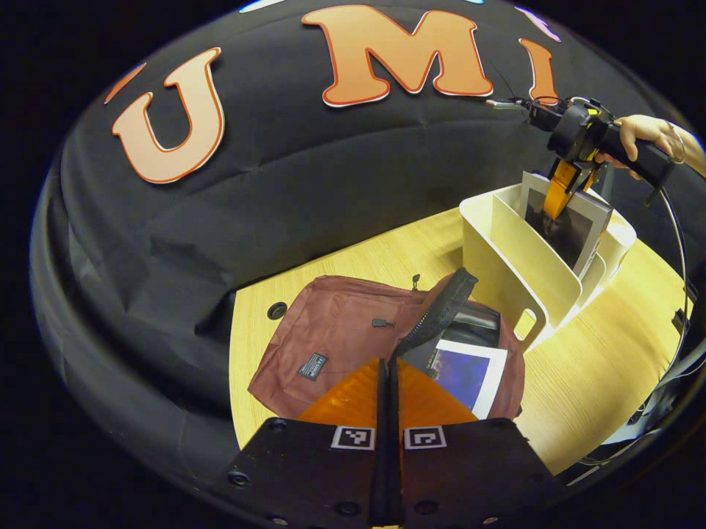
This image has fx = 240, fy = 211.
pixel column 415, row 155 camera range (inches) = 17
the maroon schoolbag @ column 337, row 334 camera range (inches) = 14
pixel column 196, row 225 camera range (inches) = 17
pixel column 242, row 366 camera range (inches) = 18
pixel column 241, row 419 camera range (inches) = 14
